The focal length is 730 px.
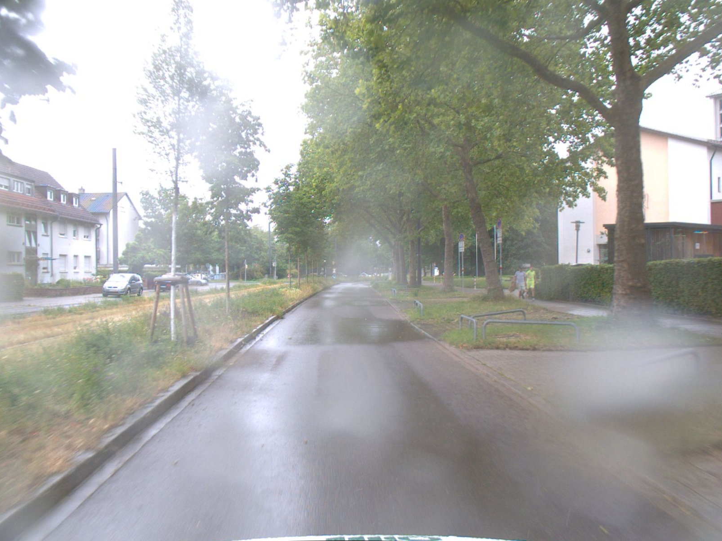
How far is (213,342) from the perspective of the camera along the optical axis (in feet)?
40.9

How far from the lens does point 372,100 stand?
1622cm

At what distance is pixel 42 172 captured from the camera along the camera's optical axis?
68.7 metres

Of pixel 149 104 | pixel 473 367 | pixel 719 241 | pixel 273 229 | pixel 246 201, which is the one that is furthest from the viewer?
pixel 273 229

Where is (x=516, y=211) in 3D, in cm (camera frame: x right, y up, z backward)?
(700, 256, -3306)

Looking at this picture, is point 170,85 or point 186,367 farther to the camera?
point 170,85

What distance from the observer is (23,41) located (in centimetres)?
550

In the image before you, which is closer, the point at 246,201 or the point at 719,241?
the point at 246,201

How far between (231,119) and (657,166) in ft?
203

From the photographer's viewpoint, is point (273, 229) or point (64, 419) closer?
point (64, 419)

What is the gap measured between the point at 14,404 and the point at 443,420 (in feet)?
13.9

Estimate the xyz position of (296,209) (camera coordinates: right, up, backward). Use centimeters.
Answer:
(-359, 322, -4015)

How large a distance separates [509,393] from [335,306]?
22.0m

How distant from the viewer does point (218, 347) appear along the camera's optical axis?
12.8m

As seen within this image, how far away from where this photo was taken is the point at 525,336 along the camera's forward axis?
618 inches

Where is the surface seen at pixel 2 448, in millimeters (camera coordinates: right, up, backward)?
(-2733, -1296, -5510)

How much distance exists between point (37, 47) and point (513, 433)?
532 centimetres

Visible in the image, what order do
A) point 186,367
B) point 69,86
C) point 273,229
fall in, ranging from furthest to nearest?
point 273,229 → point 186,367 → point 69,86

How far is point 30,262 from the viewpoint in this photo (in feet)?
184

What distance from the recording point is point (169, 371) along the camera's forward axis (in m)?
9.71

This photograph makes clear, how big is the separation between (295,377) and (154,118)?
559cm

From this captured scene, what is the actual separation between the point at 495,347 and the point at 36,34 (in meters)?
10.8

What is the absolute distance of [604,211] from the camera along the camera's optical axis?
249ft
